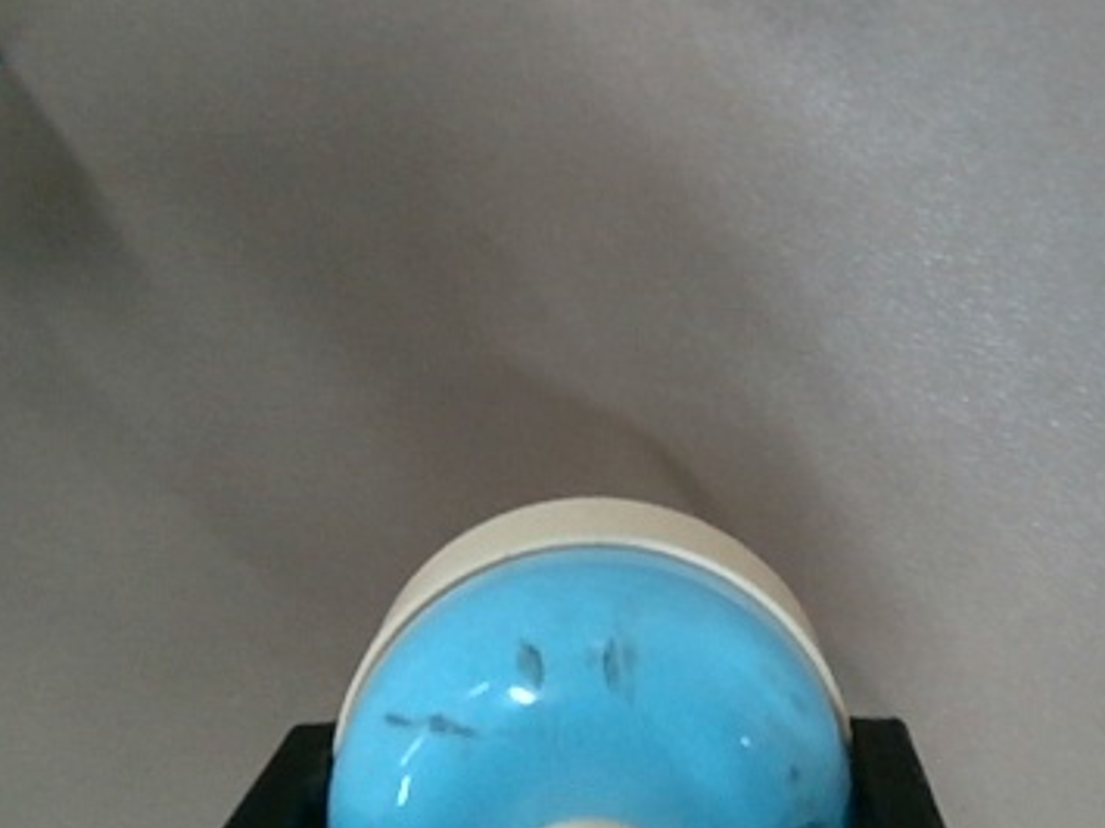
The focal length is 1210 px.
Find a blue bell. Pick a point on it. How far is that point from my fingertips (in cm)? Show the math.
Where the fingertips would meet: at (597, 770), depth ≈ 16.4 cm
Blue bell: at (586, 826), depth ≈ 11.6 cm
Forward = object depth - fingertip depth = 11.6 - 16.4 = -4.8 cm
Right of the fingertips ≈ 0.2 cm
Down from the fingertips ≈ -1.2 cm
Distance = √(forward² + right² + down²) = √((-4.8)² + 0.2² + (-1.2)²) = 5.0 cm
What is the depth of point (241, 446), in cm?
18.9
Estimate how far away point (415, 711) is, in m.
0.12
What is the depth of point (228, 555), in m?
0.19
